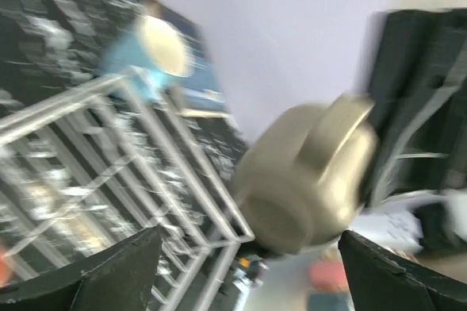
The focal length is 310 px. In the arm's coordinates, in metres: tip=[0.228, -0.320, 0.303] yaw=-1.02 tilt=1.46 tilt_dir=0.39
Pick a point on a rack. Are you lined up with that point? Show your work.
Rack: at (96, 170)
Where the gripper would land if it went straight down: (250, 233)
Offset right in the picture ≈ 0.044 m, ignoring height (the point only appears left of the landing spot because of the viewpoint)
Offset up in the picture ≈ 0.167 m
Picture right, in the arm's axes = (cos(yaw), sin(yaw)) = (cos(-1.02), sin(-1.02)) = (0.523, -0.852)
Picture up, in the arm's axes = (-sin(yaw), cos(yaw)) = (0.852, 0.523)
Move = offset right × picture right + offset up × picture up = 0.044 × (0.523, -0.852) + 0.167 × (0.852, 0.523) = (0.165, 0.050) m
New position = tip + move = (0.228, -0.320) + (0.165, 0.050) = (0.393, -0.270) m
Length of the move = √(0.165² + 0.050²) = 0.172 m
Lined up (within 0.02 m)? 0.172 ≥ 0.02, so no
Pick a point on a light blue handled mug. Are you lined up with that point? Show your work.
Light blue handled mug: at (154, 47)
Where the gripper would land if it went straight down: (250, 233)
Offset right in the picture ≈ 0.020 m, ignoring height (the point only appears left of the landing spot because of the viewpoint)
Offset up in the picture ≈ 0.306 m
Picture right, in the arm's axes = (cos(yaw), sin(yaw)) = (cos(-1.02), sin(-1.02)) = (0.523, -0.852)
Picture up, in the arm's axes = (-sin(yaw), cos(yaw)) = (0.852, 0.523)
Move = offset right × picture right + offset up × picture up = 0.020 × (0.523, -0.852) + 0.306 × (0.852, 0.523) = (0.271, 0.143) m
New position = tip + move = (0.228, -0.320) + (0.271, 0.143) = (0.499, -0.177) m
Length of the move = √(0.271² + 0.143²) = 0.306 m
Lined up (within 0.02 m)? 0.306 ≥ 0.02, so no
